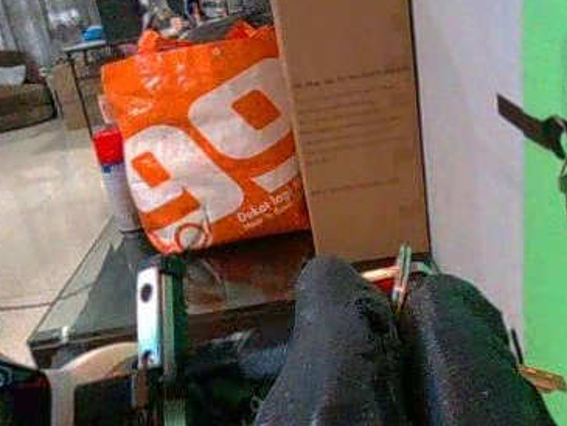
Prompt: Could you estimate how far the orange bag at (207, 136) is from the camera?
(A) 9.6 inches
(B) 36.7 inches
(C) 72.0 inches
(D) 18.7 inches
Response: (B)

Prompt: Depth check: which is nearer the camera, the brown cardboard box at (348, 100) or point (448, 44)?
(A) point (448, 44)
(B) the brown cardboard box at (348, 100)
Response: (A)

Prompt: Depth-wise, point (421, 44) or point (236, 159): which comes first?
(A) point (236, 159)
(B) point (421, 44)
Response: (B)

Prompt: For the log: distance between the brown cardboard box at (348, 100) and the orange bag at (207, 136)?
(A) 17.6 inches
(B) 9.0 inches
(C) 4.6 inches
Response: (B)

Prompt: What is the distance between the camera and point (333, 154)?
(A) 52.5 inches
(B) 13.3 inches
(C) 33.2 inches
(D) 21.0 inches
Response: (C)

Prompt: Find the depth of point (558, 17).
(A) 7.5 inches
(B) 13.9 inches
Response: (B)

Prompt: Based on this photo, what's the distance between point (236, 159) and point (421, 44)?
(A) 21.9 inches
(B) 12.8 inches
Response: (B)

